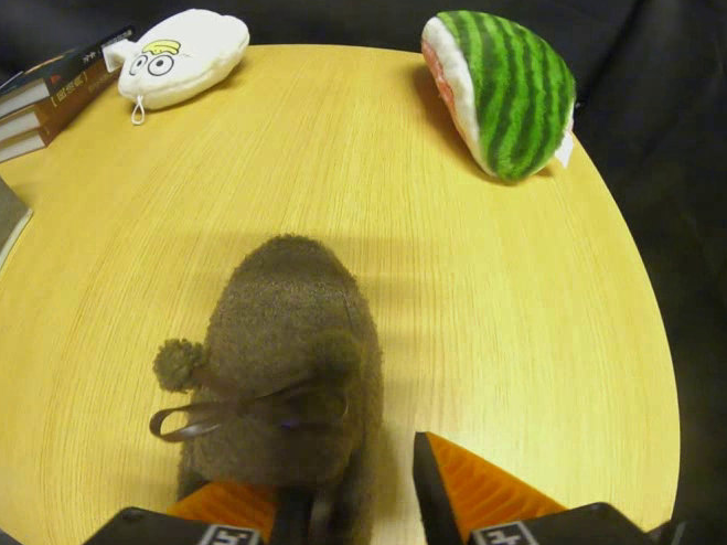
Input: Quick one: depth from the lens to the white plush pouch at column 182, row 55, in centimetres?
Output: It's 29.8 centimetres away.
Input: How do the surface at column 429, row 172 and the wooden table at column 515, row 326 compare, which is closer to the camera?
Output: Looks like the wooden table at column 515, row 326.
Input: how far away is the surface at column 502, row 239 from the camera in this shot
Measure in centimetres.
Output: 26.8 centimetres or so.
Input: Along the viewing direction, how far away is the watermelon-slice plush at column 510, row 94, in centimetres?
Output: Maybe 25.2 centimetres.
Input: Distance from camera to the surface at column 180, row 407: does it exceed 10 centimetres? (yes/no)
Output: yes
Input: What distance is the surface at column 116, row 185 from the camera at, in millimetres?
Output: About 278 millimetres from the camera.
